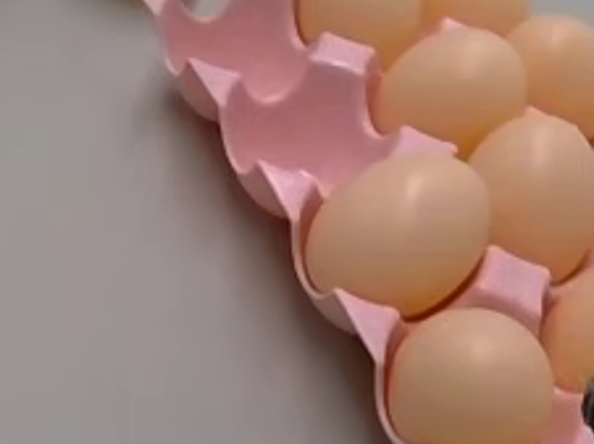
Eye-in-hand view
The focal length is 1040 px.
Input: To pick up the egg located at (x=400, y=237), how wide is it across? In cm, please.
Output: I'd estimate 4.1 centimetres.
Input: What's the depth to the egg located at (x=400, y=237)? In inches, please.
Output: It's roughly 9.8 inches from the lens.
